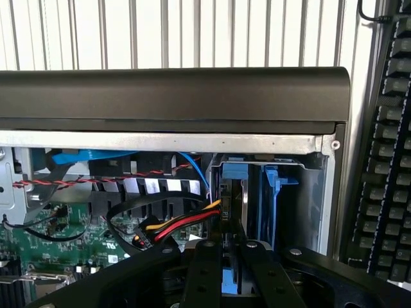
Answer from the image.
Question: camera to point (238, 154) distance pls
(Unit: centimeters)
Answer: Approximately 16.7 cm

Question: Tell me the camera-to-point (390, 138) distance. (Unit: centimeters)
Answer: Approximately 26.1 cm

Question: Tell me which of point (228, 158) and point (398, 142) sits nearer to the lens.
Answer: Point (228, 158)

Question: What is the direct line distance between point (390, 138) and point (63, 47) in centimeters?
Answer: Approximately 40.2 cm

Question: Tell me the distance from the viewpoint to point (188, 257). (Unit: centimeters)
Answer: Approximately 10.0 cm

